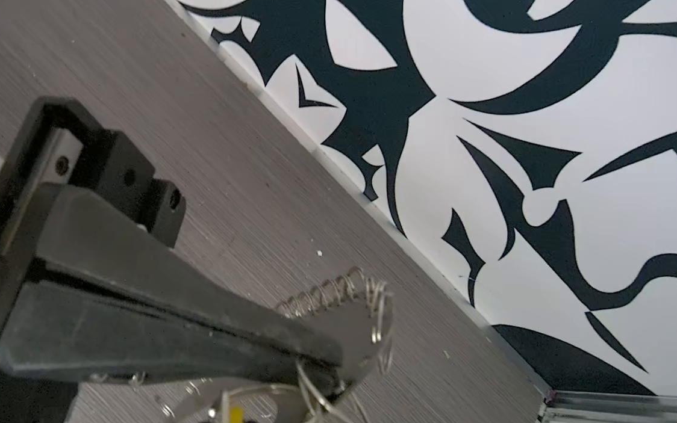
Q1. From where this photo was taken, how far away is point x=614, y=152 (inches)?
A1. about 19.3 in

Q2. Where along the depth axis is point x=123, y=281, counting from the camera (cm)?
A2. about 8.8 cm

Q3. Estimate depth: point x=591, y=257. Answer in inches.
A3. about 22.8 in

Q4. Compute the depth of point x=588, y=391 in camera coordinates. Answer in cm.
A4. about 72.5 cm

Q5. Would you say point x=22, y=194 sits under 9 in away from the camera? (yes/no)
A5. yes

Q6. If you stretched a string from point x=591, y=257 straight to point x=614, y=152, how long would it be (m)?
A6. about 0.141 m

